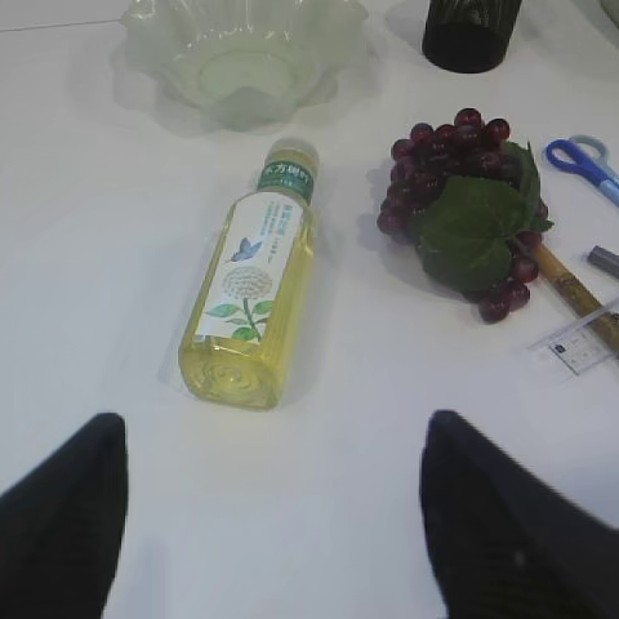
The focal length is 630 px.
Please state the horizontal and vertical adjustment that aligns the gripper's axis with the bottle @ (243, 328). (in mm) left: 14, then down: 74
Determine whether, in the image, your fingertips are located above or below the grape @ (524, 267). below
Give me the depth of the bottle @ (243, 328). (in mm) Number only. 351
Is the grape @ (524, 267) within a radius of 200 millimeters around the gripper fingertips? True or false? false
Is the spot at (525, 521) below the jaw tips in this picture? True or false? true
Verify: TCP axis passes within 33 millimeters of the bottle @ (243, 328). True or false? false
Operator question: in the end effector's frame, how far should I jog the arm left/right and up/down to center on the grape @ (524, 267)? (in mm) right: 167, then down: 64
